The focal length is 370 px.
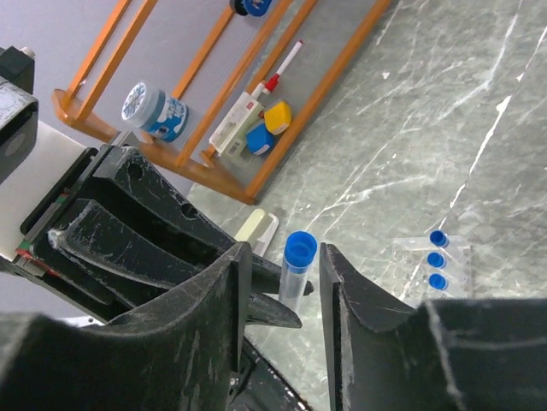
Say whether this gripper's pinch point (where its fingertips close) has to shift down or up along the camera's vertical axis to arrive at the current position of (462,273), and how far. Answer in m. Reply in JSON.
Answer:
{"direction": "down", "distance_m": 0.053}

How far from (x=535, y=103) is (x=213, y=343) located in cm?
43.6

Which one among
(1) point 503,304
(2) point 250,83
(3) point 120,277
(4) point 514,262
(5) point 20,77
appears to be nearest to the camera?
(1) point 503,304

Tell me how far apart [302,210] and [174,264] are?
15.24 inches

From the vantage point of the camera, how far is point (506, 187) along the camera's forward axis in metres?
0.37

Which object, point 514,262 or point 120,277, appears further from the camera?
point 514,262

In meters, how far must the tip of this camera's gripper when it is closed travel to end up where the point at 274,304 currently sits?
0.06

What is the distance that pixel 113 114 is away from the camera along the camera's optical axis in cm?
66.9

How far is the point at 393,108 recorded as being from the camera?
19.72 inches

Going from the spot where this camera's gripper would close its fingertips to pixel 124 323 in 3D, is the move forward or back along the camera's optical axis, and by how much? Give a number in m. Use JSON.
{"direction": "back", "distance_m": 0.075}

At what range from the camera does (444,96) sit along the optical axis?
0.46 metres

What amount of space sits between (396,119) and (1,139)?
1.499ft

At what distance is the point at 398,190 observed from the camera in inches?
17.96

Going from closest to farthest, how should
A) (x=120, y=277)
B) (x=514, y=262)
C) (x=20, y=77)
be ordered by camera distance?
(x=20, y=77)
(x=120, y=277)
(x=514, y=262)

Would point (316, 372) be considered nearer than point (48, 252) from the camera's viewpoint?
No

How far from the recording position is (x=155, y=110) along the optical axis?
521 mm

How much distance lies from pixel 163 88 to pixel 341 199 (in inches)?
16.19

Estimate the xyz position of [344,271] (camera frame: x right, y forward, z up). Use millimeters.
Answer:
(21, 107, -19)

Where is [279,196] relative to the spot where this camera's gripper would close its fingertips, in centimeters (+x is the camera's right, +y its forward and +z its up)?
(0.5, 44.8, 3.3)

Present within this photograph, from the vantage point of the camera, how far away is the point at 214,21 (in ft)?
2.33

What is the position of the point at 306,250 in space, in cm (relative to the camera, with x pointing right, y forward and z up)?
(1.4, 14.9, -1.8)

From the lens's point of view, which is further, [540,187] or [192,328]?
[540,187]

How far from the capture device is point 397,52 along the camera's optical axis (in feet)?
1.73

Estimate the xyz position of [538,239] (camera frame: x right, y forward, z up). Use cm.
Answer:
(25.6, 33.8, -3.3)

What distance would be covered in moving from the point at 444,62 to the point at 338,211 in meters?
0.24

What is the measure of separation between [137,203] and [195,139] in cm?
35.1

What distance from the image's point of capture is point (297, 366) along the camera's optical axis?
0.48 meters
